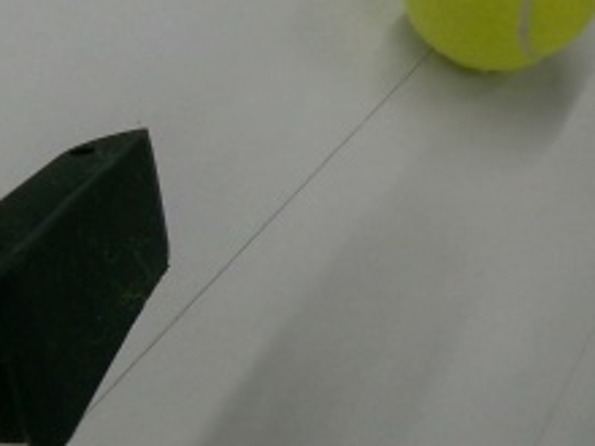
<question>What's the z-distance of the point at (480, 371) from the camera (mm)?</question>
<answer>I'd say 149 millimeters.</answer>
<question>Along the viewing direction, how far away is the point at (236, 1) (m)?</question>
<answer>Somewhere near 0.211 meters.</answer>
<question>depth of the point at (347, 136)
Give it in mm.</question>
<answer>About 184 millimeters from the camera.</answer>
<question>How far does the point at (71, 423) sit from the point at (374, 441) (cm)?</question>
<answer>Approximately 8.5 centimeters.</answer>
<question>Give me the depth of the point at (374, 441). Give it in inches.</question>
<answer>Its depth is about 5.6 inches.</answer>
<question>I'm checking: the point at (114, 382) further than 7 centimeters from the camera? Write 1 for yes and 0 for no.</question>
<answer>1</answer>
